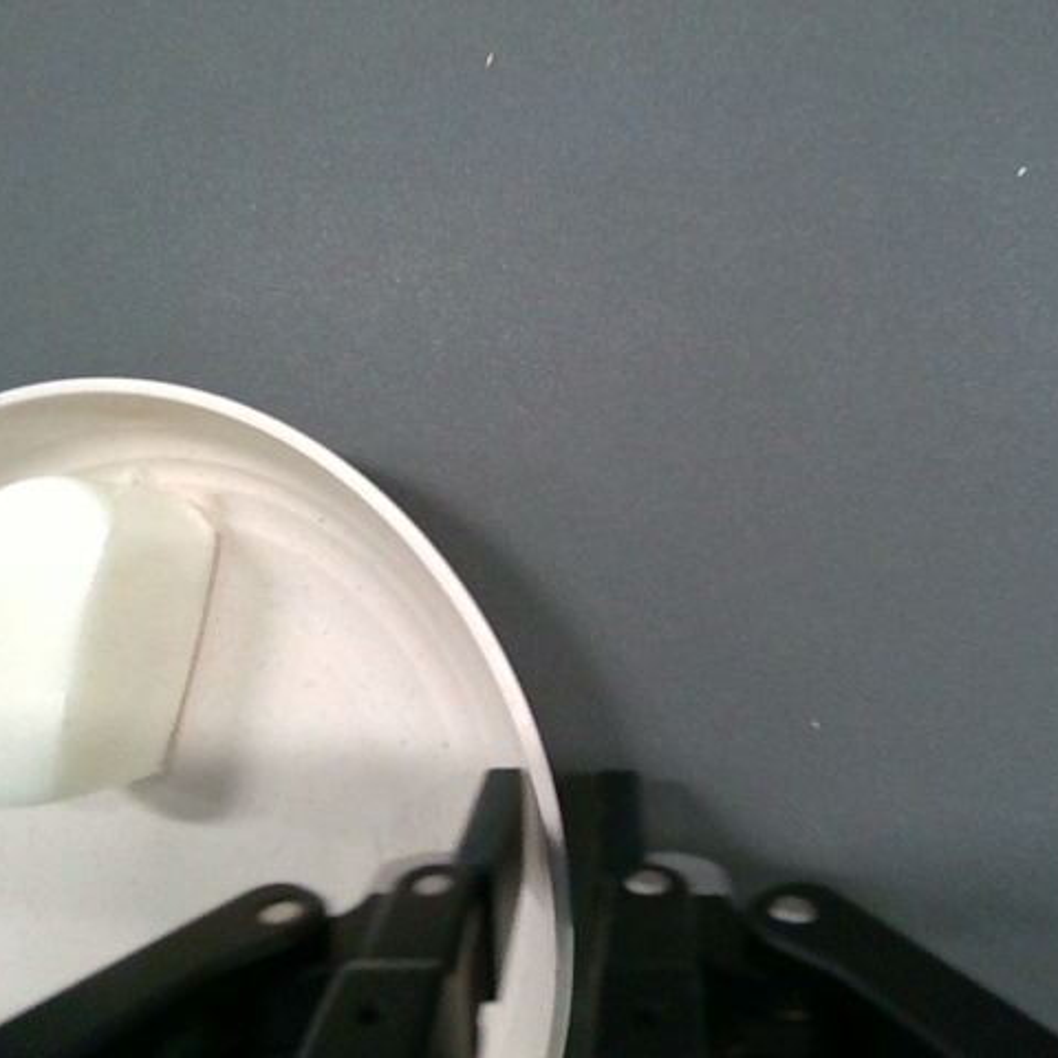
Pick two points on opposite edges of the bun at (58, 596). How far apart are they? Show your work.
Real size ≈ 5.9 cm
Edges: (13, 805), (84, 480)
Apparent size = sqrt((84 - 13)^2 + (805 - 480)^2) = 333 px
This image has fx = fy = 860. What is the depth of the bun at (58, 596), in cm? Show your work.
Depth = focal length * real size / apparent size = 860 * 5.9 / 333 = 15.2 cm
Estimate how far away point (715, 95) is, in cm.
17.1
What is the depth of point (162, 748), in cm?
17.2
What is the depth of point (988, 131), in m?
0.160
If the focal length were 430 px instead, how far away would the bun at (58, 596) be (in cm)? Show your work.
Depth = focal length * real size / apparent size = 430 * 5.9 / 333 = 7.6 cm
